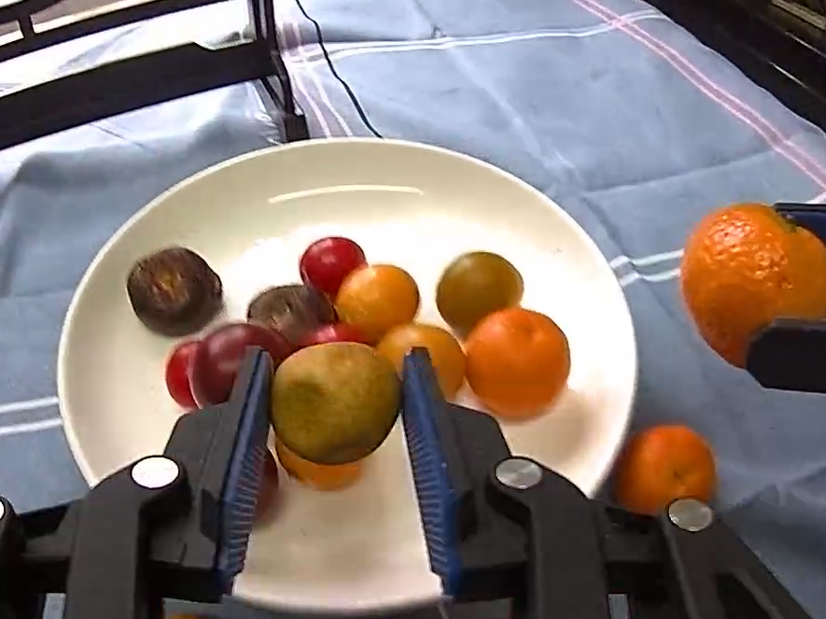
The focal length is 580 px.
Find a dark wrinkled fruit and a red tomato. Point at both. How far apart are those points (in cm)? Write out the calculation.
Dark wrinkled fruit: at (174, 289), depth ≈ 26.1 cm
Red tomato: at (329, 260), depth ≈ 26.9 cm
Gap in the image plane ≈ 7.4 cm
Depth gap = 26.9 − 26.1 = 0.8 cm
Distance = √(gap in the image plane² + depth gap²) = √(7.4² + 0.8²) = 7.4 cm
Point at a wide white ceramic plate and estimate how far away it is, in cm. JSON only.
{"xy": [344, 551], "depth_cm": 18.8}
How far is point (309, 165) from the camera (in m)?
0.333
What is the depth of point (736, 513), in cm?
17.3
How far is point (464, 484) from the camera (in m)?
0.077
